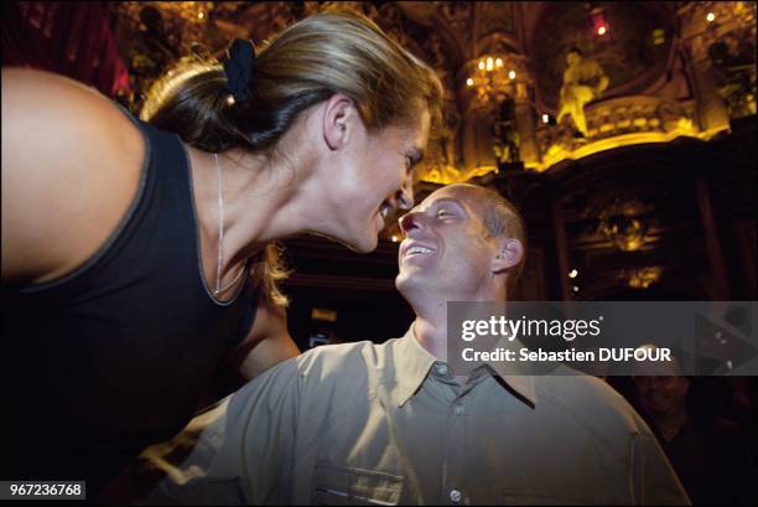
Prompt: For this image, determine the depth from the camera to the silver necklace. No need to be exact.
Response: ~777 mm

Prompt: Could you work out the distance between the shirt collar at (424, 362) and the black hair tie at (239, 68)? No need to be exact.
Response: ~472 mm

